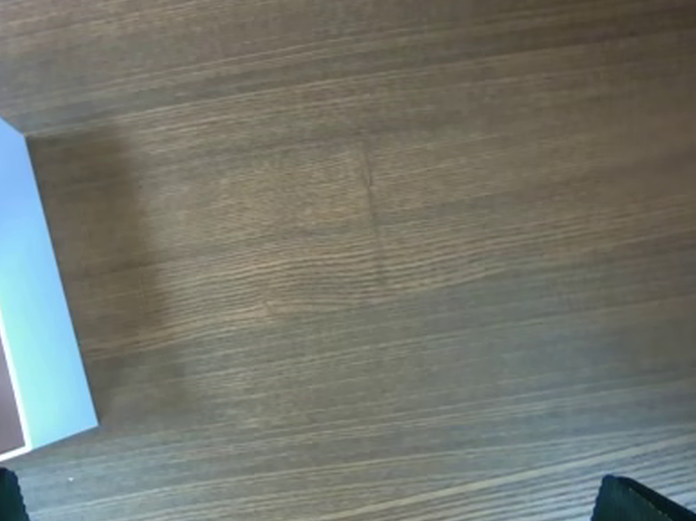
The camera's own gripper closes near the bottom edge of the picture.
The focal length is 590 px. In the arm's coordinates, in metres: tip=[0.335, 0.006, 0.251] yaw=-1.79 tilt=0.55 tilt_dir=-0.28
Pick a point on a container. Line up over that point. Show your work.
Container: pixel (33, 271)
Going straight down, the gripper lands at: (293, 395)
Error right in the picture ≈ -0.147 m
Error up in the picture ≈ 0.071 m
Picture right, in the arm's axes = (cos(yaw), sin(yaw)) = (cos(-1.79), sin(-1.79)) = (-0.217, -0.976)
Picture up, in the arm's axes = (-sin(yaw), cos(yaw)) = (0.976, -0.217)
Move = error right · picture right + error up · picture up = -0.147 · (-0.217, -0.976) + 0.071 · (0.976, -0.217) = (0.101, 0.128) m
Goal = tip + move = (0.335, 0.006) + (0.101, 0.128) = (0.436, 0.134) m
Length of the move = √(0.101² + 0.128²) = 0.163 m
Lined up before moving (within 0.02 m)? 0.163 ≥ 0.02, so no
